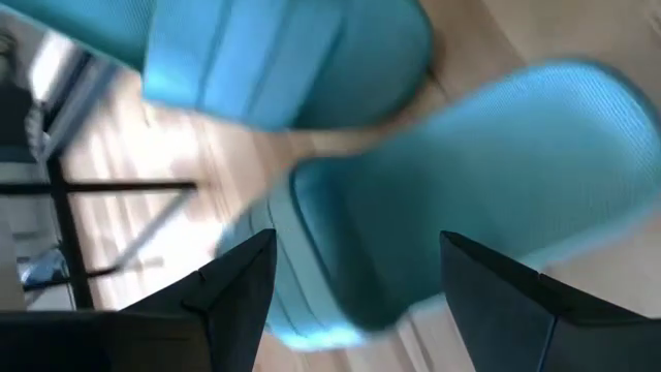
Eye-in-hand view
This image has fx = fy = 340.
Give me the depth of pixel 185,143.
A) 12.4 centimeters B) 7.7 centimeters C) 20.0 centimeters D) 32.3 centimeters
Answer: D
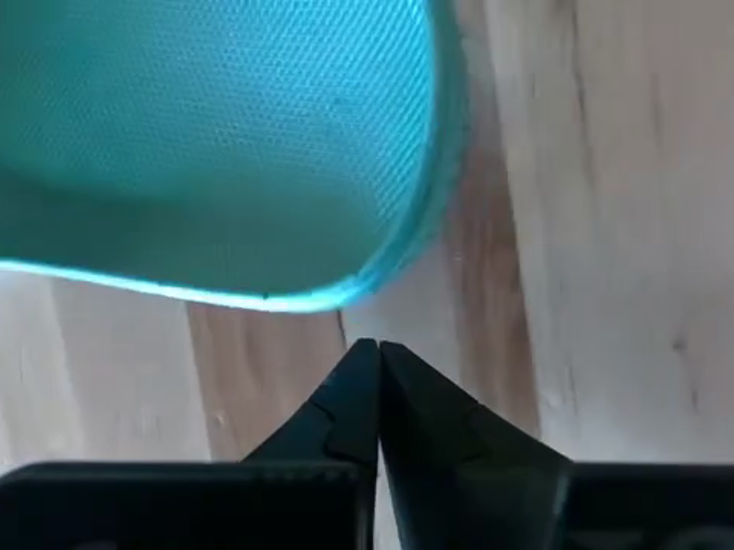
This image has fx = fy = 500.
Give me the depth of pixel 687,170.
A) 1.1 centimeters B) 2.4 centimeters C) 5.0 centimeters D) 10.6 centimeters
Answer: D
